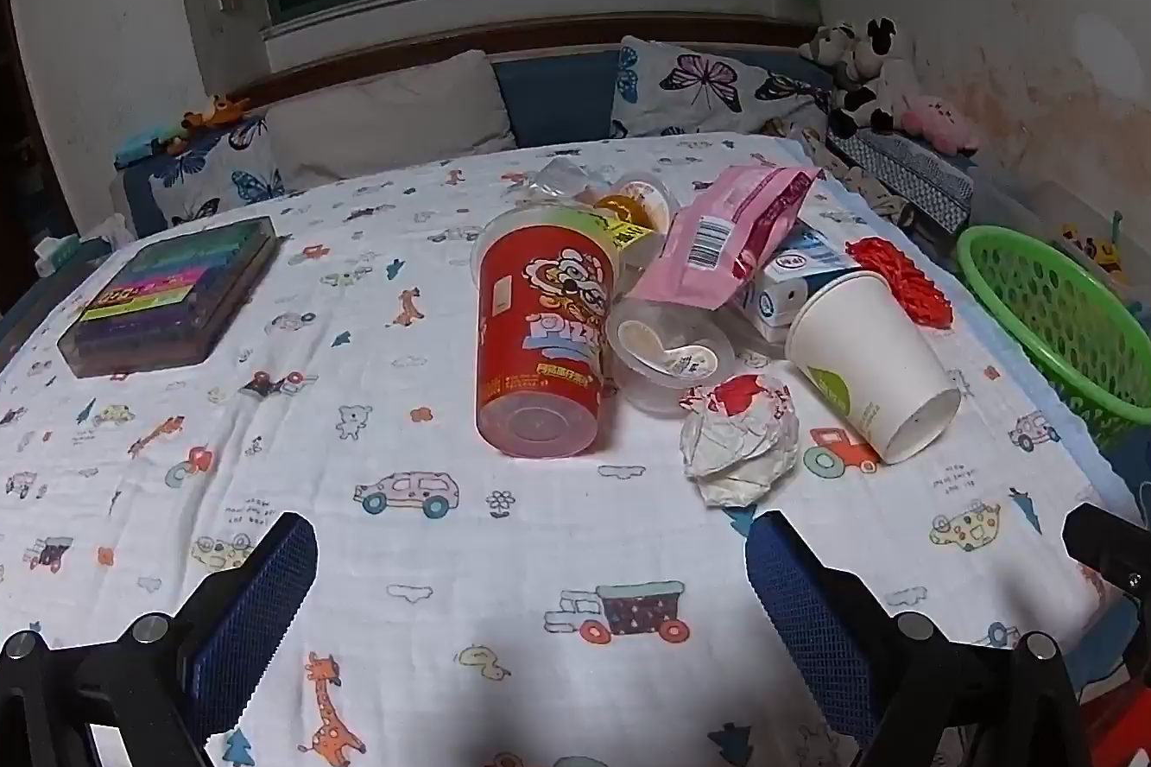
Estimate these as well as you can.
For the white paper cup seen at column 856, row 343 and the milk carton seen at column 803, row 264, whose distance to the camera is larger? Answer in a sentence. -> Out of the white paper cup seen at column 856, row 343 and the milk carton seen at column 803, row 264, the one further from the camera is the milk carton.
